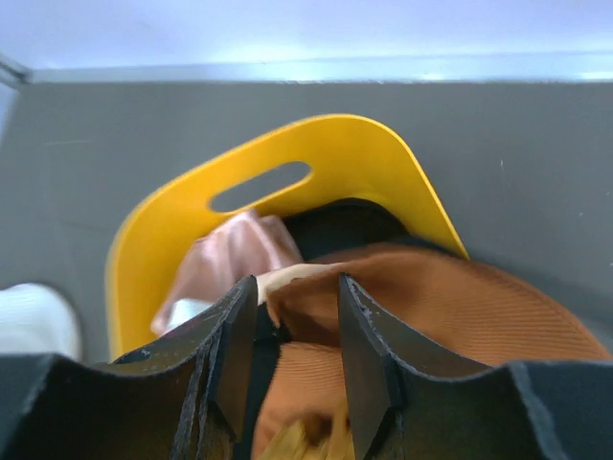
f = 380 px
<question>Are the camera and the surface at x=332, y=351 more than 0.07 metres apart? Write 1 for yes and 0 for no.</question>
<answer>1</answer>
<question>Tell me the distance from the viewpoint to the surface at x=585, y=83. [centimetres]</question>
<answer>29.3 centimetres.</answer>
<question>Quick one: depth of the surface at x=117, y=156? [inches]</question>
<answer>17.0 inches.</answer>
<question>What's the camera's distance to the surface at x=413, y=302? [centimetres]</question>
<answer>16.6 centimetres.</answer>
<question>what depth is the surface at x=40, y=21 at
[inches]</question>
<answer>16.7 inches.</answer>
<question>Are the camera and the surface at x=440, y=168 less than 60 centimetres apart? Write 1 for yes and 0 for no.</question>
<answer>1</answer>
